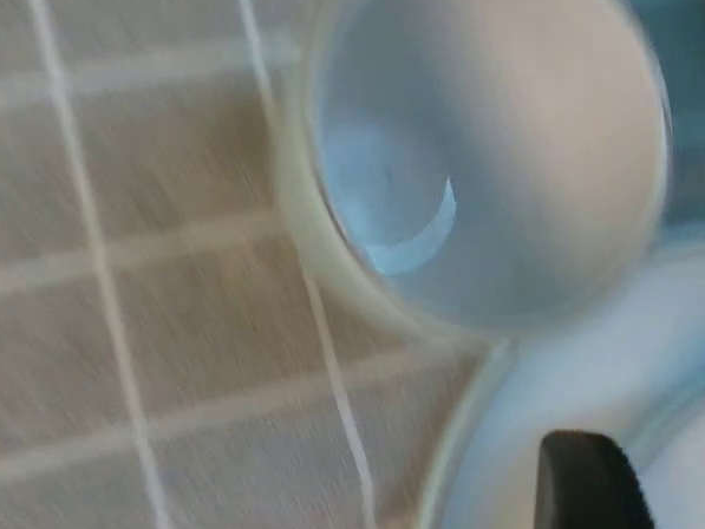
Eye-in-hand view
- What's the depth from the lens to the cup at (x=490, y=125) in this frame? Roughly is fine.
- The estimated depth of the cup at (x=490, y=125) from the camera is 276 millimetres.
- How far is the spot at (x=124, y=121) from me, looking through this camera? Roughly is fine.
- The distance from the camera to the spot at (x=124, y=121) is 249 millimetres.
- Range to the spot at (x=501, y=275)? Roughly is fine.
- The spot at (x=501, y=275) is at a depth of 271 millimetres.
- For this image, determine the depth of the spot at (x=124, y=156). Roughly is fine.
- From the viewpoint of this photo, the spot at (x=124, y=156) is 249 millimetres away.
